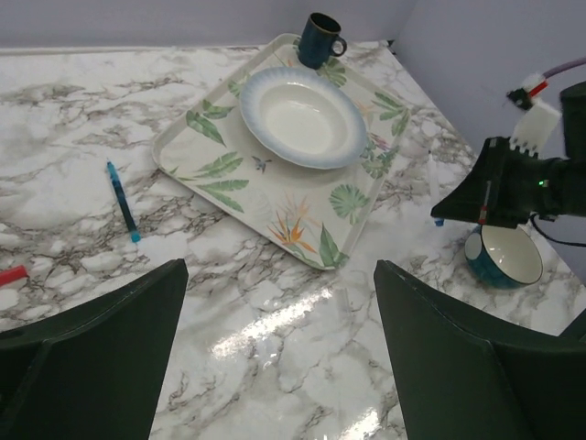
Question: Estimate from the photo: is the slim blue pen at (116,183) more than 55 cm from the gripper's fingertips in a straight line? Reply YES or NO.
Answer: NO

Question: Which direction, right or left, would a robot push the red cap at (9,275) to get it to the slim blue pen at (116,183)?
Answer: right

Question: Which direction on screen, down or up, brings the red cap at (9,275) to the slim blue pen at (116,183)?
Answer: up

